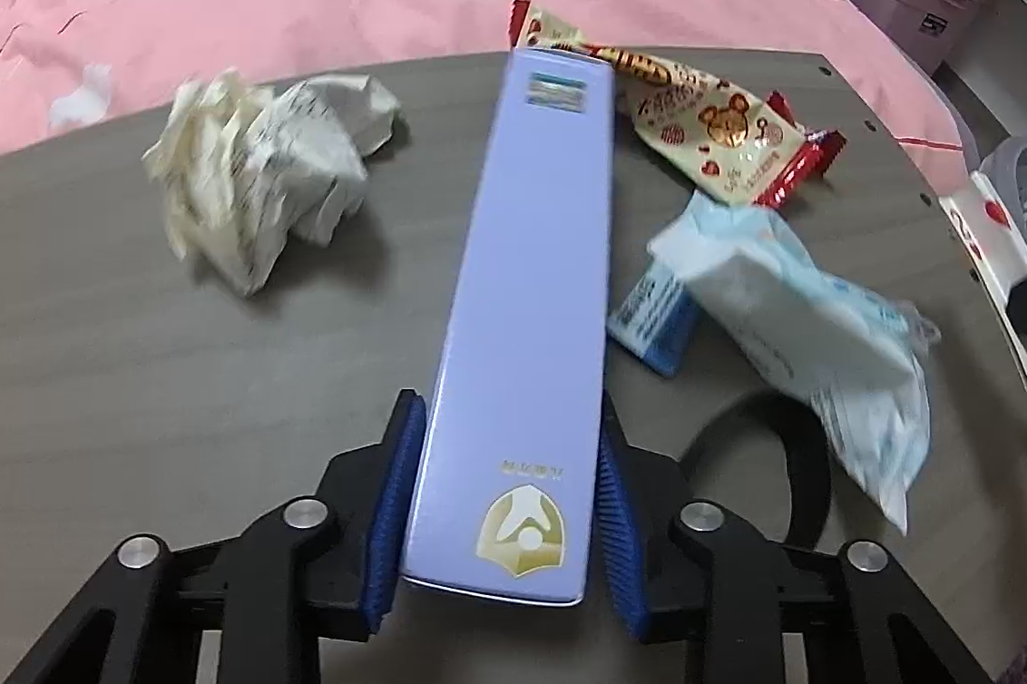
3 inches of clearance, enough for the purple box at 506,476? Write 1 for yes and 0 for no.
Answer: 1
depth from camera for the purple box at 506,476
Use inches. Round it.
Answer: The estimated depth of the purple box at 506,476 from the camera is 4 inches.
